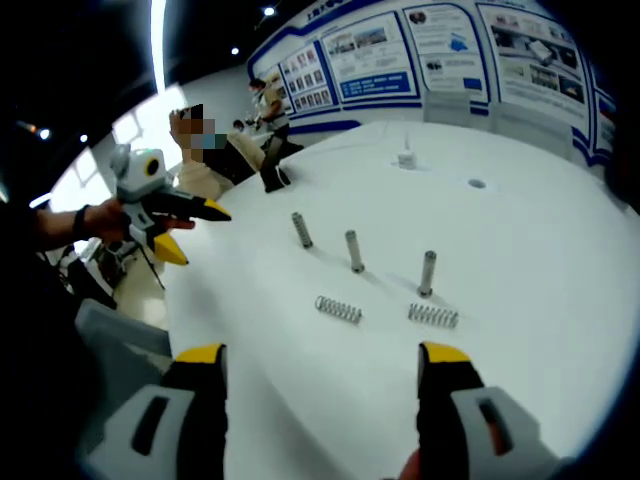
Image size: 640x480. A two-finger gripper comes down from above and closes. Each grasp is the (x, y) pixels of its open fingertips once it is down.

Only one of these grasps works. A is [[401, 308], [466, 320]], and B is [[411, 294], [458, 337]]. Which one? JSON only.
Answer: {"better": "A", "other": "slips"}

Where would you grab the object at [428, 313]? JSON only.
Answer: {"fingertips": [[405, 306], [463, 323]]}

